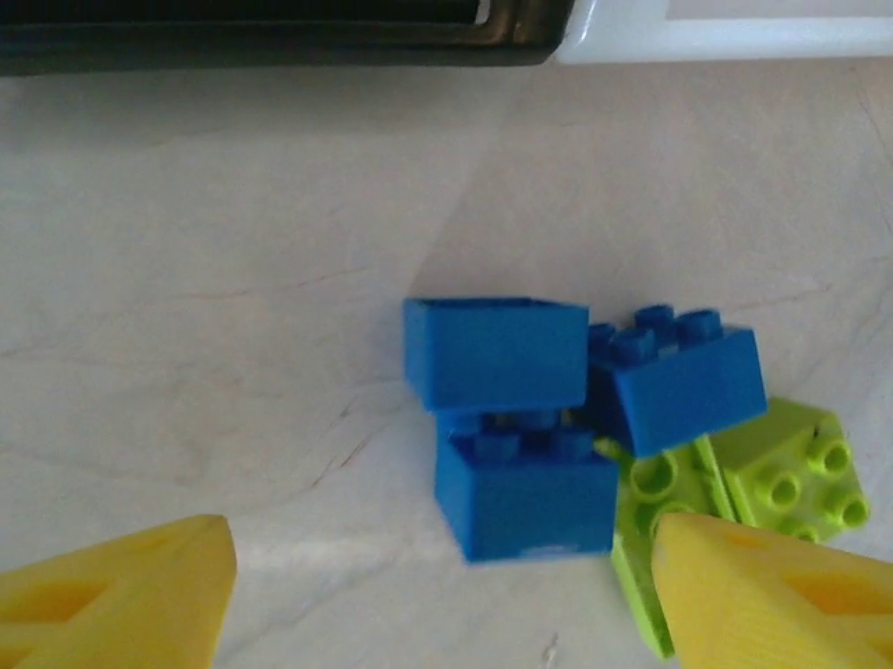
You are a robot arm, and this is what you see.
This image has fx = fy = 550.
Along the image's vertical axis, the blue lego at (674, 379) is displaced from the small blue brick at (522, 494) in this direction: up.
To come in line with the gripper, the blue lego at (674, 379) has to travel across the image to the left.
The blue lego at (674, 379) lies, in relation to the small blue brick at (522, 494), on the right side of it in the image.
